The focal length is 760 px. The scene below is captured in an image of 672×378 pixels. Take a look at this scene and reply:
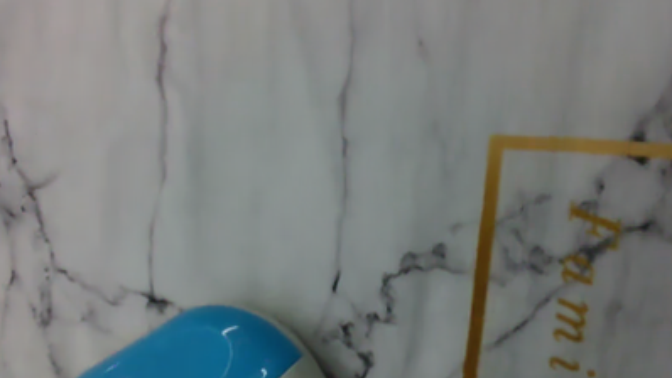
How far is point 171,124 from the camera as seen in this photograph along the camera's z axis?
1.102 feet

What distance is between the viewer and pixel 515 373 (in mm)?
295

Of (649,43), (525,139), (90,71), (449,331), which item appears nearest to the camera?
(649,43)

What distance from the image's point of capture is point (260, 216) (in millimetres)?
328

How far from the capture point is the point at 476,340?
299mm

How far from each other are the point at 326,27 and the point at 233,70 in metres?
0.04

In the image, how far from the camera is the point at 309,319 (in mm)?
329

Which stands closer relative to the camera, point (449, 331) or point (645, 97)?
point (645, 97)

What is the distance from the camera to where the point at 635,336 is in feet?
0.90

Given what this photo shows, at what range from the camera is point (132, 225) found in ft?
1.17

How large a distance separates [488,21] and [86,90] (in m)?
0.18

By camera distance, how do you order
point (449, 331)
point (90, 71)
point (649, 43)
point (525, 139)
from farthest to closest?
point (90, 71) → point (449, 331) → point (525, 139) → point (649, 43)

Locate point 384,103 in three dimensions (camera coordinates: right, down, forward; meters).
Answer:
(0.019, -0.033, 0.296)

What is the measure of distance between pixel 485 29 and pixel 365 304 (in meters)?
0.12

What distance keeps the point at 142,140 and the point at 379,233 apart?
0.385ft

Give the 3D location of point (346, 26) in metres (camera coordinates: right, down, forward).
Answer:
(0.004, -0.062, 0.295)

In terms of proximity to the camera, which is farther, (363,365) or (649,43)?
(363,365)

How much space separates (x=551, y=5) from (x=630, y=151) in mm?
57

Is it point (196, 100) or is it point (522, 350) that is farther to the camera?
point (196, 100)

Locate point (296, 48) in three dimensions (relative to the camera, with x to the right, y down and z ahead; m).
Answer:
(-0.016, -0.056, 0.305)

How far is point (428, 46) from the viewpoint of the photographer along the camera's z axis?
284 millimetres

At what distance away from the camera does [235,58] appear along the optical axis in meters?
0.32

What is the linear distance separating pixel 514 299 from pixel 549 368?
0.03 m
